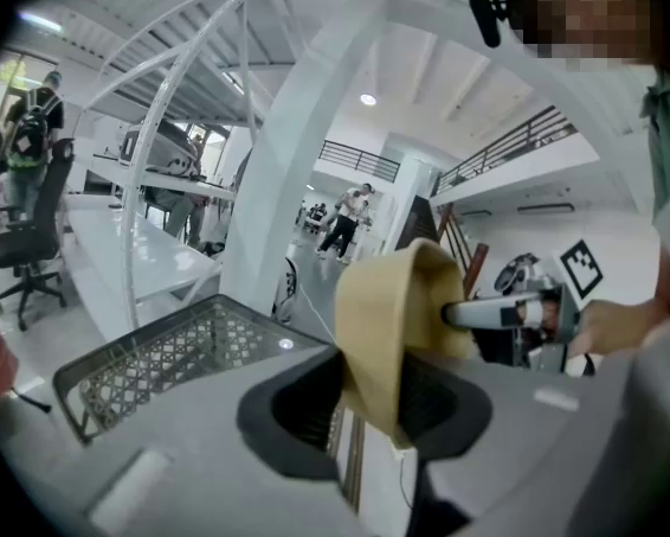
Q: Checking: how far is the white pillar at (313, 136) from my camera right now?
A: 27.8 in.
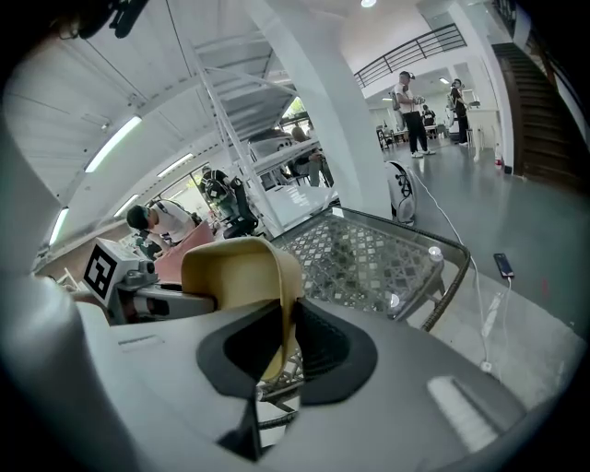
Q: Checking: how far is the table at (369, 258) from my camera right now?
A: 13.7 in.
